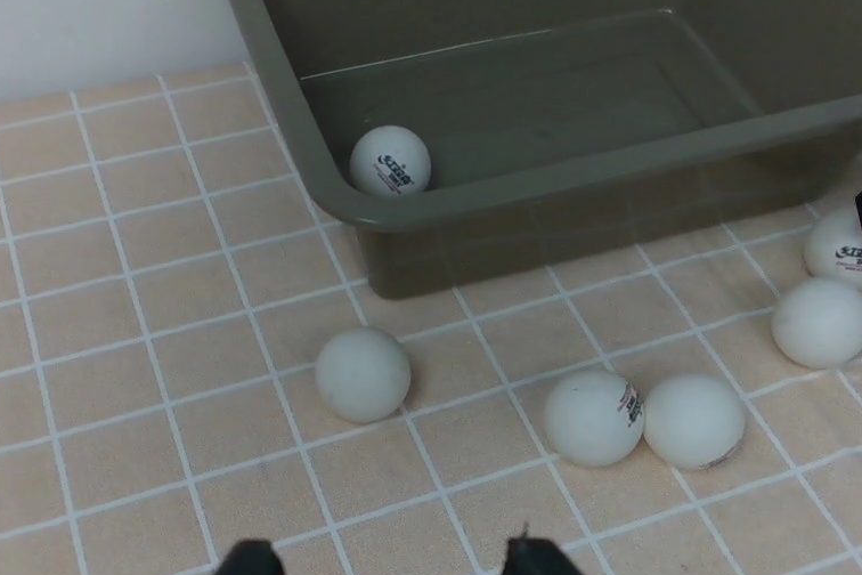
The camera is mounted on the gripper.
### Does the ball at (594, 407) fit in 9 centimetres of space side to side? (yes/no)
Yes.

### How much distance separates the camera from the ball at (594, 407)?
That's 405 millimetres.

